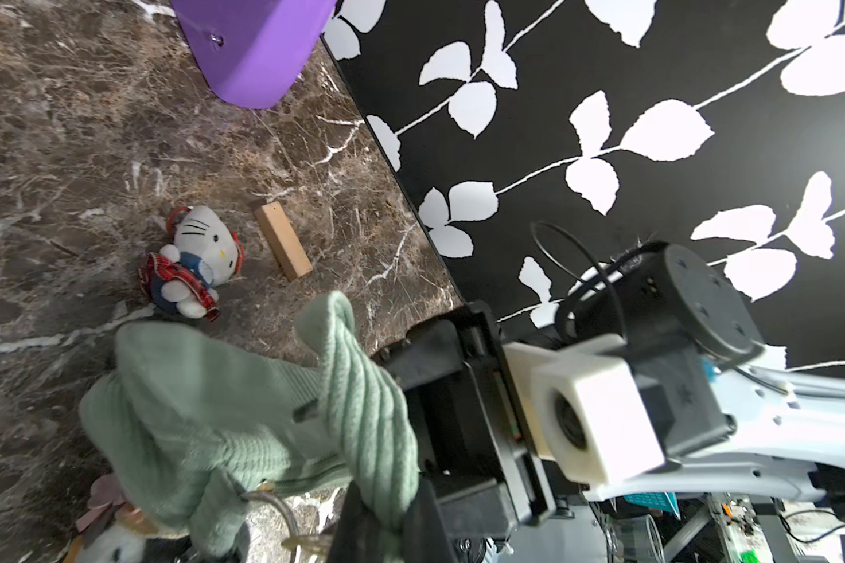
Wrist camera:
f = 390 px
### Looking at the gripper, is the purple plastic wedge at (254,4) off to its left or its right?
Left.

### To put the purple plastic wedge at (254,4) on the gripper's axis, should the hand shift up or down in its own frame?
Up.

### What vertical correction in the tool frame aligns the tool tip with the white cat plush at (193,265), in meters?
Down: 0.031 meters.

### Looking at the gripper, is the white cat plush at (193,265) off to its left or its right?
Left.

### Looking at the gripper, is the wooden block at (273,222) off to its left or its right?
Left.

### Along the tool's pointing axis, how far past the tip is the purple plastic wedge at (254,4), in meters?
0.354 meters.

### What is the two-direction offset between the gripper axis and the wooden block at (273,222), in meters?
Left: 0.117 meters and down: 0.039 meters.

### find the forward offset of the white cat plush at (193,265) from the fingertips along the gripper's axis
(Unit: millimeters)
192 millimeters.

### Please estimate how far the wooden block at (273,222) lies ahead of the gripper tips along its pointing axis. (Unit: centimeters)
30.3 centimeters.

